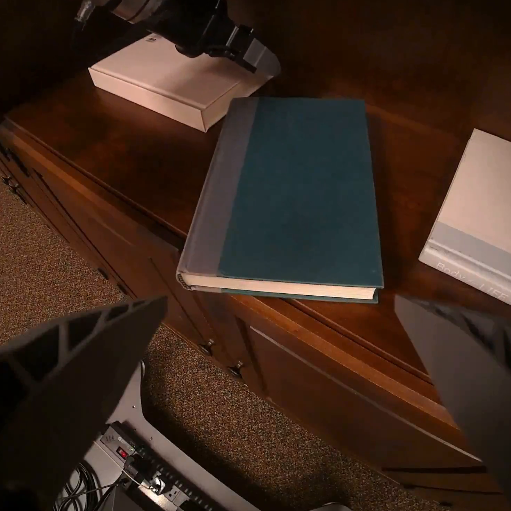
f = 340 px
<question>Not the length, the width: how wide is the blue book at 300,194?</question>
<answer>Roughly 16.0 centimetres.</answer>
